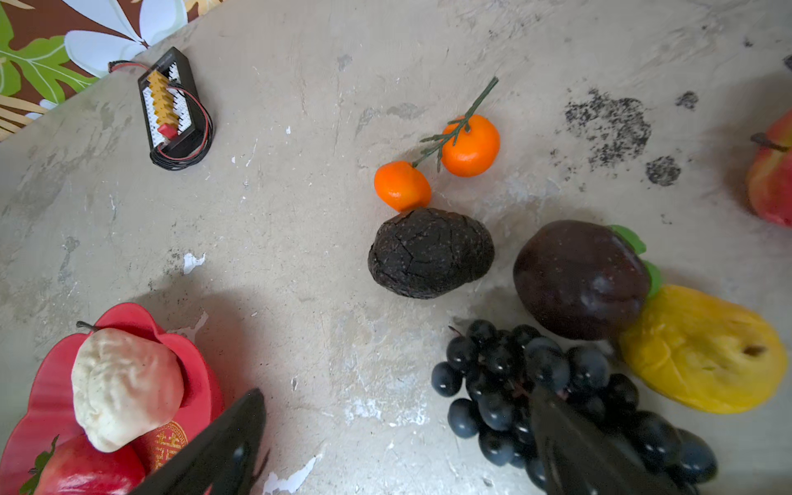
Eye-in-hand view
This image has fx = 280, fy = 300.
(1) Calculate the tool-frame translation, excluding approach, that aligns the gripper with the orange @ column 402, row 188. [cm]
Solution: You'd move 0.8 centimeters right and 3.4 centimeters up.
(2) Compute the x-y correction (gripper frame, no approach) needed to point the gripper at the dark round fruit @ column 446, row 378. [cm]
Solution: Move 3.1 centimeters right and 4.8 centimeters down.
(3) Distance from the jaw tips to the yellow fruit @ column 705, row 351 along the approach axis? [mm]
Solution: Approximately 23 millimeters.
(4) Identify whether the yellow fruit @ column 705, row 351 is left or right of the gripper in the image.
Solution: Right for the yellow fruit @ column 705, row 351.
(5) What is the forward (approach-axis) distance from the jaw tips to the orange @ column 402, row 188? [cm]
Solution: Around 12.8 centimeters to go.
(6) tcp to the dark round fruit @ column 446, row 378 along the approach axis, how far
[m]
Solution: Roughly 0.049 meters.
